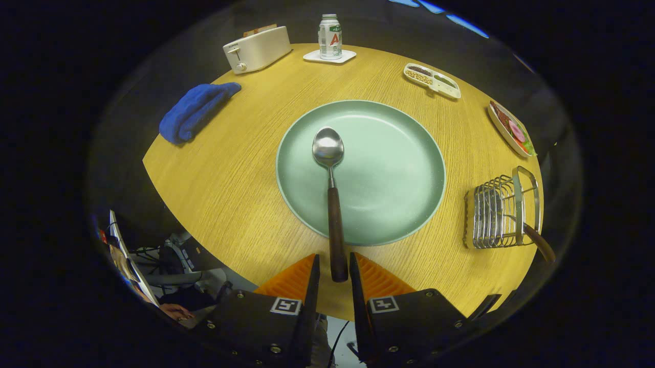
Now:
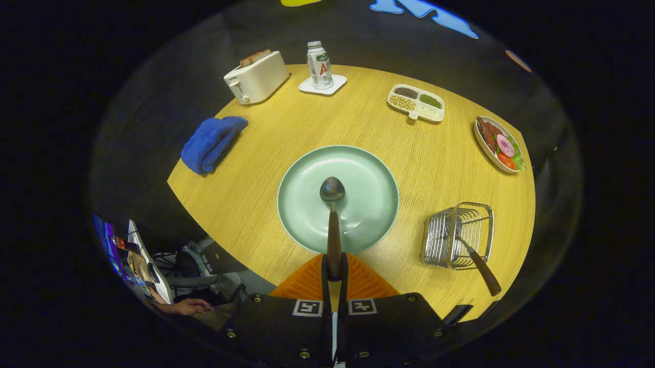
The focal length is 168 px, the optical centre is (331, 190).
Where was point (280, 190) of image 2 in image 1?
[280, 151]
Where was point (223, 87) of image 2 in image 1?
[220, 60]
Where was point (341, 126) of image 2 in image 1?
[356, 89]
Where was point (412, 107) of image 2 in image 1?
[430, 82]
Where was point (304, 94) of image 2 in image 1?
[309, 63]
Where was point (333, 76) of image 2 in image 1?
[342, 50]
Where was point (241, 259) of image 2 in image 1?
[218, 252]
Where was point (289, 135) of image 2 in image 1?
[292, 95]
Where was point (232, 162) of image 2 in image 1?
[216, 127]
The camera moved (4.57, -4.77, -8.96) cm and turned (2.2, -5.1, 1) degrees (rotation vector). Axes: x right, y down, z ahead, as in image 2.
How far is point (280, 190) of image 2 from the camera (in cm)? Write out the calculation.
Same point in image 1: (280, 151)
Lens distortion: too large to triangulate
Estimated depth ≈ 28.2 cm
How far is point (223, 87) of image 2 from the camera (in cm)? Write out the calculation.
Same point in image 1: (220, 60)
Lens distortion: too large to triangulate
Estimated depth ≈ 53.9 cm
